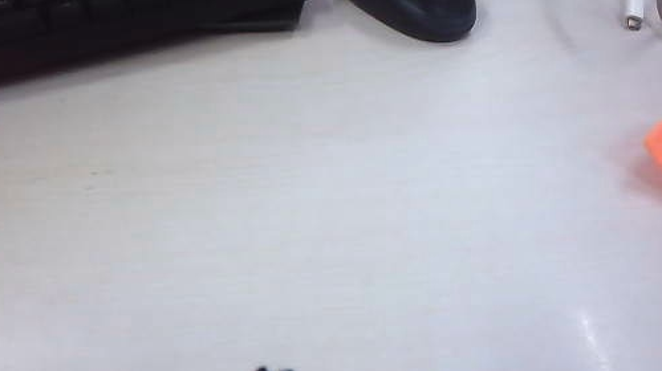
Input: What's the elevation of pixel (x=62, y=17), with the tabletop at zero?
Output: 39 mm
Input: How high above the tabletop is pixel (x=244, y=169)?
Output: 0 mm
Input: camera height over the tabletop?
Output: 206 mm
